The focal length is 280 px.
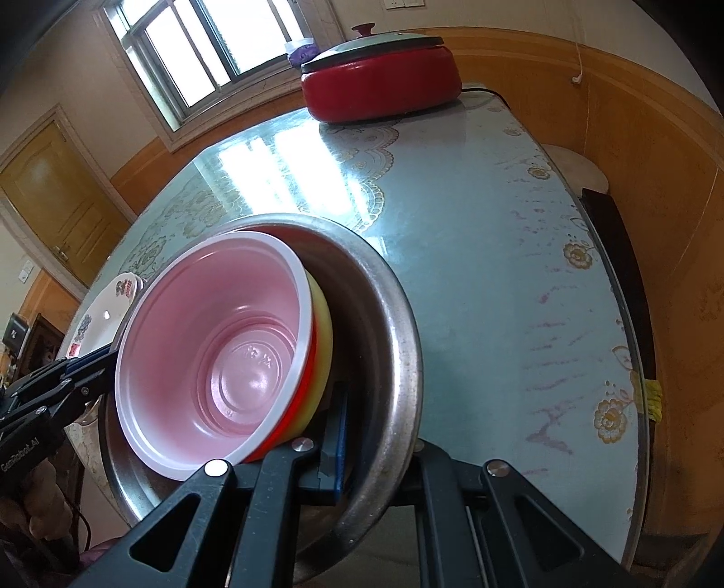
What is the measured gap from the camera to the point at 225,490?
0.190ft

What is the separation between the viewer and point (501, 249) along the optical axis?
188 mm

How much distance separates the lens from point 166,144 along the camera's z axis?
1.339 metres

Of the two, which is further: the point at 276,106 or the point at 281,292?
the point at 276,106

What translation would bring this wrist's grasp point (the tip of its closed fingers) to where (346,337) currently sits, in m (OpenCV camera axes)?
(-0.005, -0.028, -0.016)

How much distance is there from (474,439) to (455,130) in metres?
0.399

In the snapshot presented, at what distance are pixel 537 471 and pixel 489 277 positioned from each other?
0.428 feet

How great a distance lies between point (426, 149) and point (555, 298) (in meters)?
0.256

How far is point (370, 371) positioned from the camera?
98mm

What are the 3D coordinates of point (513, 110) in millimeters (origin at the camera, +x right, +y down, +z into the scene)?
(757, -987, 897)

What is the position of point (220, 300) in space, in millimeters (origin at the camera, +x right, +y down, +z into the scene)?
(-79, -9, 148)

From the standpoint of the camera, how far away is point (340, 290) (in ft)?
0.393

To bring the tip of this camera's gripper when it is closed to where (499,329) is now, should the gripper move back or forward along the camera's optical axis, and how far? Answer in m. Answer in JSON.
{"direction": "forward", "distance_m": 0.028}

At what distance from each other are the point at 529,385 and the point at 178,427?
0.192 metres

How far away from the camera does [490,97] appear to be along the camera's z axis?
1.316 feet

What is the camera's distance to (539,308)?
0.155 m

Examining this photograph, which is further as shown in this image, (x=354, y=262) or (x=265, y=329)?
(x=265, y=329)

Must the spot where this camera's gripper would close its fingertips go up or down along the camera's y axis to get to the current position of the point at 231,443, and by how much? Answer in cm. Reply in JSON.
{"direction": "down", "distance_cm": 2.4}

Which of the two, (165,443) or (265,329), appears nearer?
(165,443)

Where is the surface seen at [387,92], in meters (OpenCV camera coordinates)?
(0.052, -0.373, 0.352)

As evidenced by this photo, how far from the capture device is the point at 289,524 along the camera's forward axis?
5.1 centimetres

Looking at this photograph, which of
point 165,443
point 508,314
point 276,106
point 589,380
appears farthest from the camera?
point 276,106

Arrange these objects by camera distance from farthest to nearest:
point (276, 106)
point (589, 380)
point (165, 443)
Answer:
point (276, 106) > point (589, 380) > point (165, 443)

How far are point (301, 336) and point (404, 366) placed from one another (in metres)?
0.036

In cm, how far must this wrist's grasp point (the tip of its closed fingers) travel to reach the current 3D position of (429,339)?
6.3

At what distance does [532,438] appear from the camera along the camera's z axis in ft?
0.383

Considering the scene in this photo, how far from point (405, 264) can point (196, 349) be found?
157 millimetres
